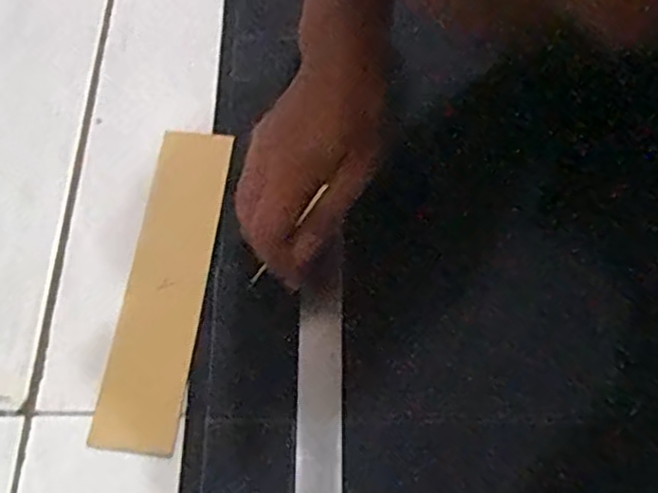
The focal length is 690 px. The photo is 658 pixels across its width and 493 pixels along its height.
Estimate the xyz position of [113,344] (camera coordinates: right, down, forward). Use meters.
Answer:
(-0.135, 0.061, 0.429)

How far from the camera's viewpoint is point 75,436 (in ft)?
1.323

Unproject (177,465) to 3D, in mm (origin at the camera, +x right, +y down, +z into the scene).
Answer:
(-87, 126, 396)

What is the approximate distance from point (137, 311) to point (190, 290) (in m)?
0.035

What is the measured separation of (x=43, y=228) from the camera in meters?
0.464

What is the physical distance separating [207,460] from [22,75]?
0.330 metres

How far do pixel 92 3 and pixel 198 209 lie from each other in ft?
0.732

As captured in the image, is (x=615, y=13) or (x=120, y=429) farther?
(x=120, y=429)

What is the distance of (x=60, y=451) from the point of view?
0.399 meters

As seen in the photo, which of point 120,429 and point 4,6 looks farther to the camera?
point 4,6

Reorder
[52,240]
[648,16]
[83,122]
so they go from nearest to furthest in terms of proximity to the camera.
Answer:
[648,16], [52,240], [83,122]

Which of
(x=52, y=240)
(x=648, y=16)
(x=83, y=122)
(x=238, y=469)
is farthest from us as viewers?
(x=83, y=122)

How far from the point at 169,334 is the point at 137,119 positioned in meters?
0.172

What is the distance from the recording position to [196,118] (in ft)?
1.669

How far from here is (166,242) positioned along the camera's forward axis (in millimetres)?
458

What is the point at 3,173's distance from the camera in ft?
1.580

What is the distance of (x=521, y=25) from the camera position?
1.188 feet

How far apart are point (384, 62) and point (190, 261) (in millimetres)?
179

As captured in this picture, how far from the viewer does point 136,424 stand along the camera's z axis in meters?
0.405

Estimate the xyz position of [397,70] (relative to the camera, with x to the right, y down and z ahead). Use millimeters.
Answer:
(38, -98, 381)

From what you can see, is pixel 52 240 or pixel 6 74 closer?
pixel 52 240

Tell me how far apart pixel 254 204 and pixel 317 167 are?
1.69 inches

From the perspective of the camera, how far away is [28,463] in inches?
15.56
